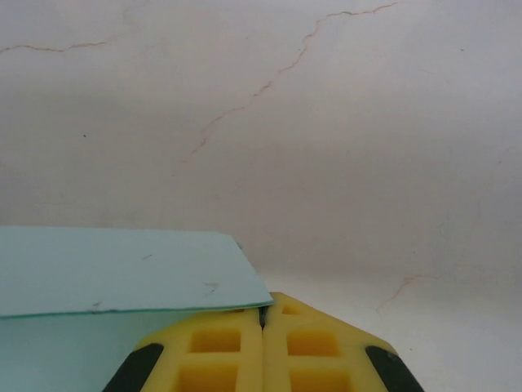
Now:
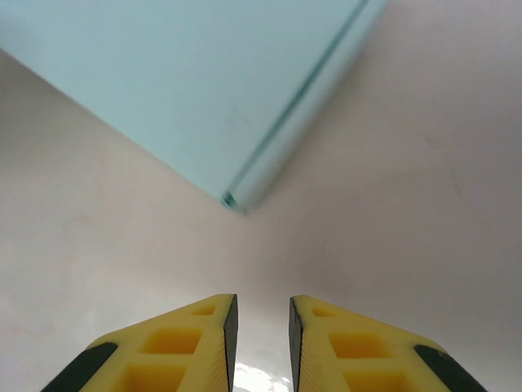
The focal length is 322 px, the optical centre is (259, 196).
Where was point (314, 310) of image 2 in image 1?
on the gripper
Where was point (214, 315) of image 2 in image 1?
on the gripper
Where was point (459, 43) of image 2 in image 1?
[235, 204]
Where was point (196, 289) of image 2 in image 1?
out of view
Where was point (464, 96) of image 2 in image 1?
[244, 245]
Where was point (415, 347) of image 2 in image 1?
on the gripper
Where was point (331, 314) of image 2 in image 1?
on the gripper
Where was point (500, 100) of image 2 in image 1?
[269, 244]
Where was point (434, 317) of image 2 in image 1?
out of view
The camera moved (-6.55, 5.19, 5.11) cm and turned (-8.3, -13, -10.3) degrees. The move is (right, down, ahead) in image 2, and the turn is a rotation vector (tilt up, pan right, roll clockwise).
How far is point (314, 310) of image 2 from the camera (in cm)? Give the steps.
In image 1: it moves with the camera, so can't triangulate
Estimated depth ≈ 8.0 cm
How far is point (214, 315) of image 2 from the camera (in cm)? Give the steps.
In image 1: it moves with the camera, so can't triangulate
Estimated depth ≈ 7.7 cm
